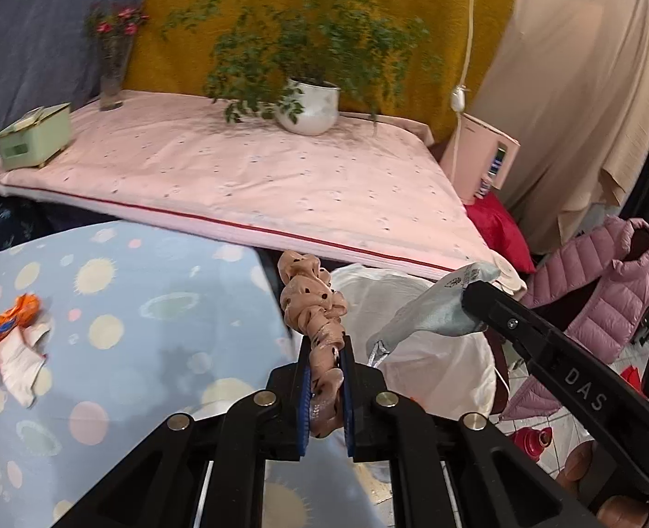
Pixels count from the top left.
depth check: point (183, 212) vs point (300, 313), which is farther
Point (183, 212)
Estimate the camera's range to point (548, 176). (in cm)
77.2 cm
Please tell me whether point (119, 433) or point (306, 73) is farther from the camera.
Point (306, 73)
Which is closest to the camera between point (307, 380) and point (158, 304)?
Point (307, 380)
